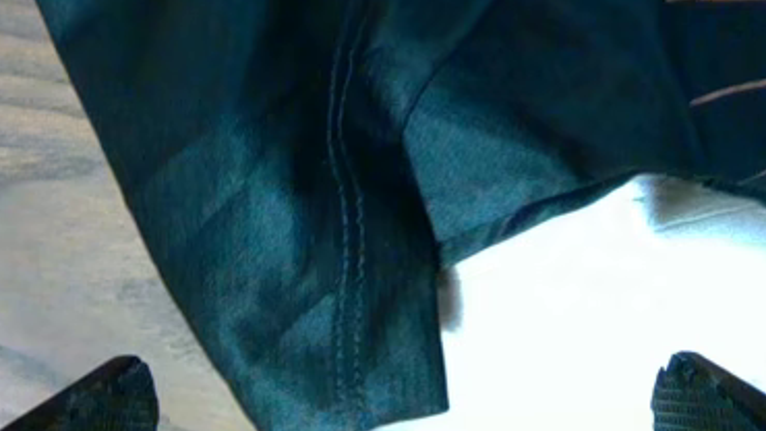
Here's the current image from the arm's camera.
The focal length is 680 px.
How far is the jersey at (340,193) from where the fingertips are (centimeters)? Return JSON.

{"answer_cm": 2.9}

